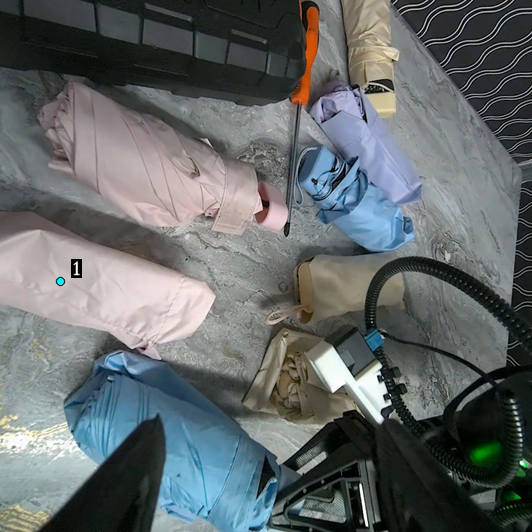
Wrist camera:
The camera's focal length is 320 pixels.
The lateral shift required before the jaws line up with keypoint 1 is 14 cm to the left.
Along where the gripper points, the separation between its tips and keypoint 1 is 12 cm.
